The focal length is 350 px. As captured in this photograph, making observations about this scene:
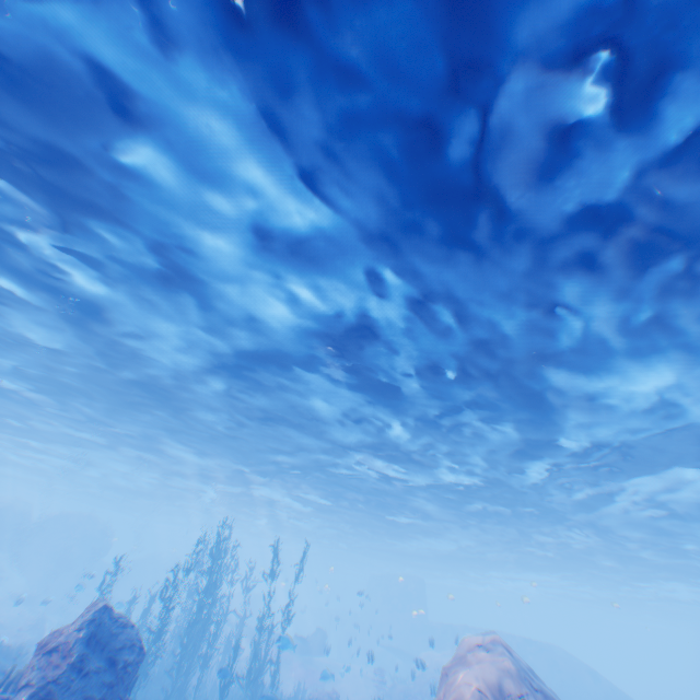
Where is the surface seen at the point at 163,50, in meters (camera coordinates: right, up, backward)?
(-3.29, 5.28, -6.18)

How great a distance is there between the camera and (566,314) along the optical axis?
370 inches

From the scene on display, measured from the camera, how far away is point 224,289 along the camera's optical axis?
35.5 ft

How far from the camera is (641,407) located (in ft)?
39.8

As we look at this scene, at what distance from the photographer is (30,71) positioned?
6797 mm

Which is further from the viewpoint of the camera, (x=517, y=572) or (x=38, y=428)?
(x=517, y=572)

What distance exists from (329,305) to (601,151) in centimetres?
707

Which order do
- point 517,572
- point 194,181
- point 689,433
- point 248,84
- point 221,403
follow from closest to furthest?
point 248,84, point 194,181, point 689,433, point 221,403, point 517,572

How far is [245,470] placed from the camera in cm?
2631

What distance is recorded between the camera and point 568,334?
996 cm

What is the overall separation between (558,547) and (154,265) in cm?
3540

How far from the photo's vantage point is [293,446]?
2064 centimetres

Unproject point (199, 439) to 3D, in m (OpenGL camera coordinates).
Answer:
(-9.57, -5.67, -22.28)

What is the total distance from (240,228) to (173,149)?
2.09 metres

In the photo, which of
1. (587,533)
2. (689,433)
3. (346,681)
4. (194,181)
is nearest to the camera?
(194,181)

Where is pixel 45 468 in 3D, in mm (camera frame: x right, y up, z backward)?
(-33398, -13012, -38375)

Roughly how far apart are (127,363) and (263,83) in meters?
13.8

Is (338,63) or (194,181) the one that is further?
(194,181)

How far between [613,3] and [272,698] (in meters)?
21.6

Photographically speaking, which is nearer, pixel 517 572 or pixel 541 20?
pixel 541 20

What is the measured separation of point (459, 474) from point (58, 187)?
67.8 feet

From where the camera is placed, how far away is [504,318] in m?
9.89

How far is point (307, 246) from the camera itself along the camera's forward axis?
902cm
